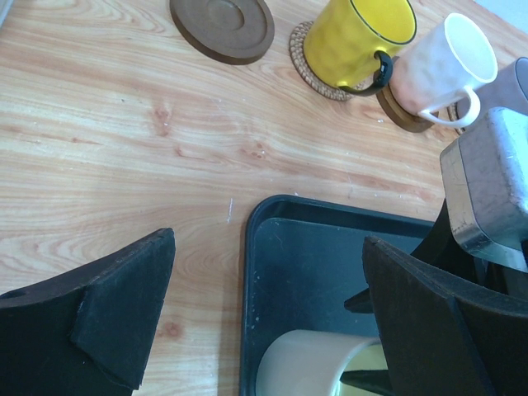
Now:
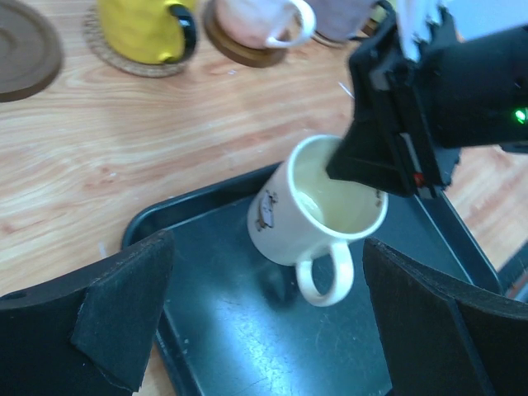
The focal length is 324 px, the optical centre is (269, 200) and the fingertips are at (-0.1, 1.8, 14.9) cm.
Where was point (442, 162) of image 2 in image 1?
out of view
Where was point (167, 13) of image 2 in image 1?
[372, 54]
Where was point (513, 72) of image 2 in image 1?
out of view
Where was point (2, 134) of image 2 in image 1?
[205, 82]
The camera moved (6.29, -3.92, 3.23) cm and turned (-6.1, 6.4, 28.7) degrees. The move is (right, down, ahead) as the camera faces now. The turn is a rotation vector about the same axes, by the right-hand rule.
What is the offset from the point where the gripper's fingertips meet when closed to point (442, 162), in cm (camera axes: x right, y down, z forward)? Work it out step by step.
Match in image 1: out of view, so can't triangulate
Depth by eye ≈ 17.7 cm
Right of the camera ≈ 9.6 cm
Down from the camera ≈ -2.1 cm
From the fingertips = (right, down, depth) - fingertips = (9.6, -2.1, 17.7) - (-0.1, 1.8, 14.9) = (9.7, -3.9, 2.8) cm
Is that point where the fingertips would close? no
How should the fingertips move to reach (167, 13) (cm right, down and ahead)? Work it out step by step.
Match in image 1: (372, 54)
Lens distortion: small
Without the rotation = (372, 54) rotated by (6.1, -6.4, -28.7) degrees = (246, -11)
Parallax in x = 246 - 167 = 79 px
Pixels from centre = 246 - 269 = -23 px
Depth = (focal length × move right - pixels from centre × move ahead) / parallax = (324 × 6.29 - (-23) × 3.23) / 79 = (2037.96 - (-74.29)) / 79 = 2112.25 / 79 = 26.7 cm
Right of the camera ≈ -8.5 cm
Down from the camera ≈ -15.7 cm
From the fingertips = (right, down, depth) - fingertips = (-8.5, -15.7, 26.7) - (-0.1, 1.8, 14.9) = (-8.4, -17.5, 11.8) cm
Is that point where the fingertips would close? no
